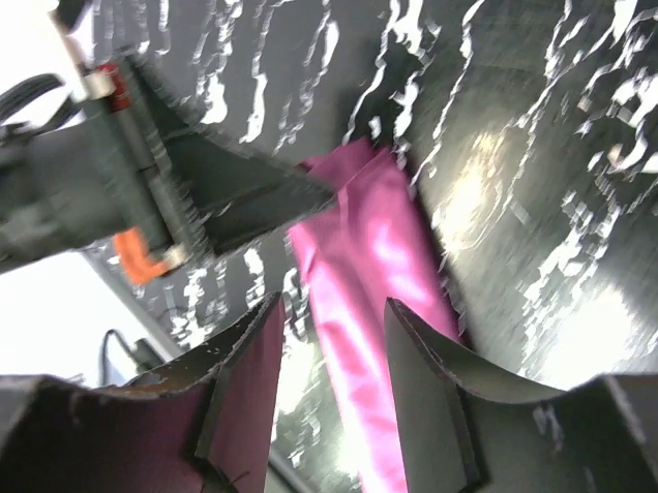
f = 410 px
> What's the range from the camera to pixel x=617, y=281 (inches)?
7.5 inches
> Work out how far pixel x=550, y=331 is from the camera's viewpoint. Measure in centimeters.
21.5 centimeters
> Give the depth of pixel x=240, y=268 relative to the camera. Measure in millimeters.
379 millimeters
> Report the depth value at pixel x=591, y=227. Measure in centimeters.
19.2 centimeters
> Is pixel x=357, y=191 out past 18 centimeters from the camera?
yes
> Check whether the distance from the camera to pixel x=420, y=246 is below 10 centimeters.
no
